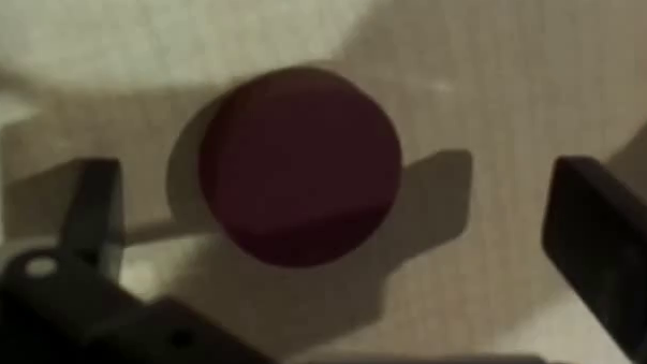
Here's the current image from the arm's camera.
1. depth from camera for point x=226, y=237
Measure in centimeters. Say it as you would aloud.
Seventeen centimetres.
2. Is it point x=539, y=244 or point x=561, y=215 that's farther from the camera?
Point x=539, y=244.
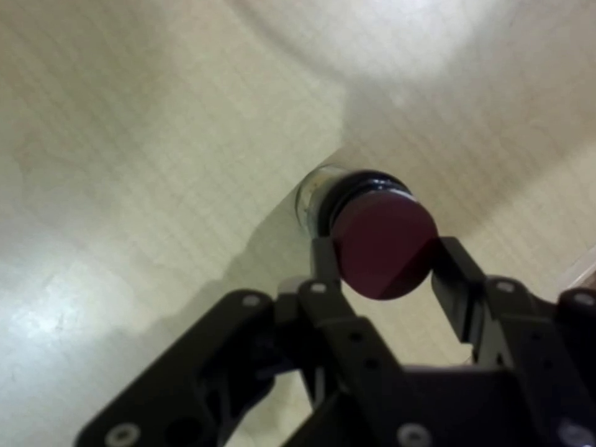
3. depth from camera for point x=590, y=171
Measure in centimeters. Say it as you would aloud.
Twenty-eight centimetres.
4. Is it point x=477, y=379 or point x=127, y=158 that's farther from the camera?
Point x=127, y=158.
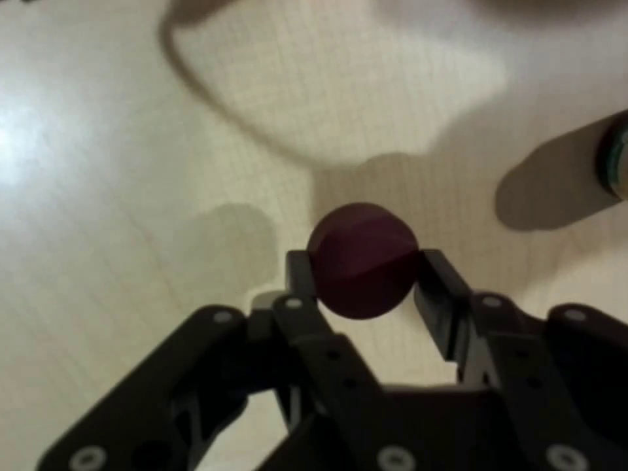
5. depth from camera for point x=456, y=319
Measure in centimeters. Say it as you would aloud.
Fourteen centimetres.
6. Is it point x=230, y=136 or point x=536, y=413 that's farther from the camera?
Point x=230, y=136.
